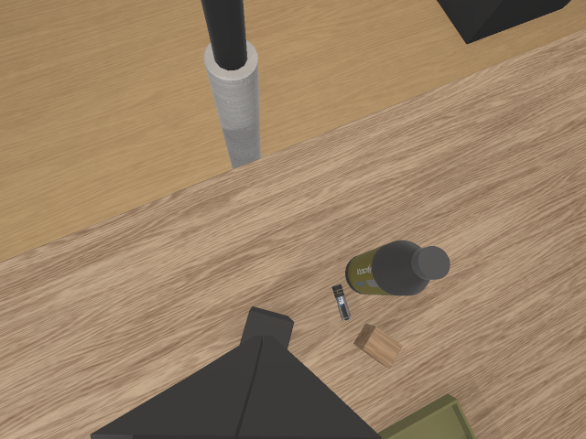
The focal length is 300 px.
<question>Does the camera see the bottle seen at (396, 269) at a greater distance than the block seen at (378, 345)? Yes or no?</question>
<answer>no</answer>
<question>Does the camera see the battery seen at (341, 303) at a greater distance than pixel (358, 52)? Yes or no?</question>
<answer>no</answer>
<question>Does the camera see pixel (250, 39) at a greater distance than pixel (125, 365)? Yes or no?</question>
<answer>yes</answer>
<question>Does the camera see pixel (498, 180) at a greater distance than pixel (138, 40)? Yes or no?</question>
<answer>no</answer>
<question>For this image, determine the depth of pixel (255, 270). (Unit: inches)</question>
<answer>17.5</answer>
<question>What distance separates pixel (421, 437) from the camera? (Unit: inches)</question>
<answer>16.1</answer>
